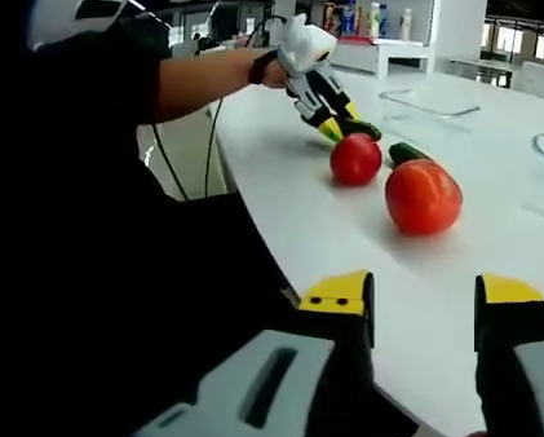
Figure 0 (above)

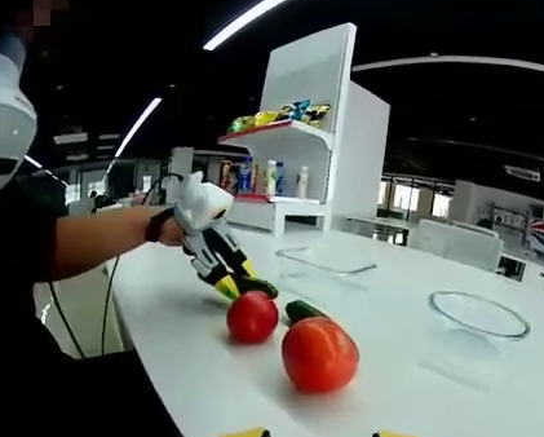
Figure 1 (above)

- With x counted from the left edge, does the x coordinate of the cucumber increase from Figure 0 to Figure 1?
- no
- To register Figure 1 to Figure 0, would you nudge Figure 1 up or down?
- up
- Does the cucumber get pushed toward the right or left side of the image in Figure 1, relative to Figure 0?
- left
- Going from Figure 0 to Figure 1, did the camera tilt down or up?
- up
